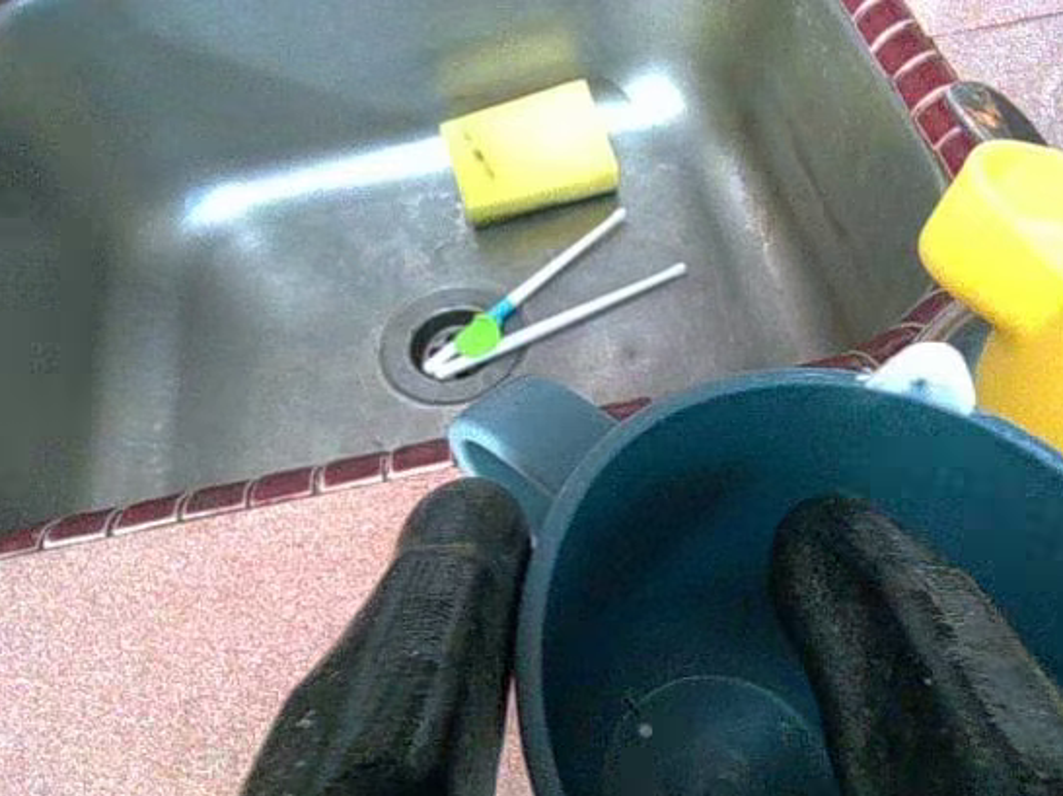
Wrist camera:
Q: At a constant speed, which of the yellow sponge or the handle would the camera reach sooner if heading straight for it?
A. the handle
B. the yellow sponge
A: A. the handle
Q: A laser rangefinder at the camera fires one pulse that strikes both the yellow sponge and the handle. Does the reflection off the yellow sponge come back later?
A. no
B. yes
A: B. yes
